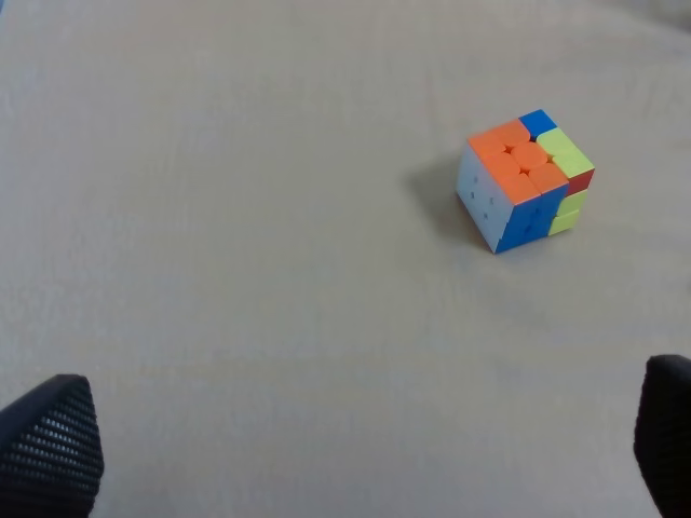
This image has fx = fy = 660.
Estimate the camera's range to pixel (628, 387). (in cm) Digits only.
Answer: 37.0
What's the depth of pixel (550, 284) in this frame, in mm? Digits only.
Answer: 408
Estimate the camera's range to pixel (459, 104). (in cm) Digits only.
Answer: 49.6
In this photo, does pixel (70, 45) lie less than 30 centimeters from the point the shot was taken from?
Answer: No.
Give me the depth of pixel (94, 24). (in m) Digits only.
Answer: 0.569
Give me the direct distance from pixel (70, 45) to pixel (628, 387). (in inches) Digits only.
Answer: 19.5
